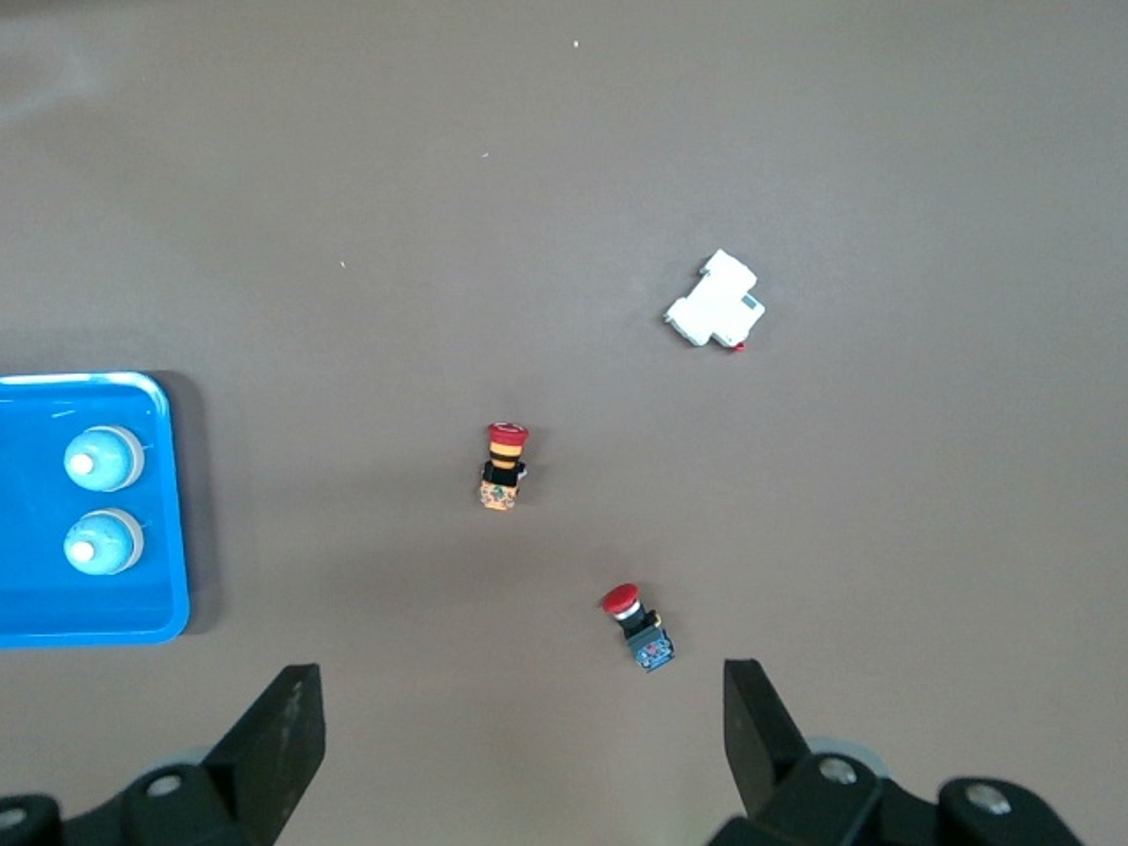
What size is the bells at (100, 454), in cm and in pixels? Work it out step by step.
Actual size ≈ 6.4 cm
Edges: (79, 433), (130, 484)
Size in pixels = sqrt((130 - 79)^2 + (484 - 433)^2) = 72 px
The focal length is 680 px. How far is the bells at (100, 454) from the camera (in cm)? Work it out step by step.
Depth = focal length * actual size / size in pixels = 680 * 6.4 / 72 = 60.4 cm
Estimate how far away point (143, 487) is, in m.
0.667
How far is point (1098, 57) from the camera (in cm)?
60.3
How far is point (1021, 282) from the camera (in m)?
0.626
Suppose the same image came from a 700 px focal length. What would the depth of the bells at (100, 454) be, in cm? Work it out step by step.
Depth = focal length * actual size / size in pixels = 700 * 6.4 / 72 = 62.2 cm
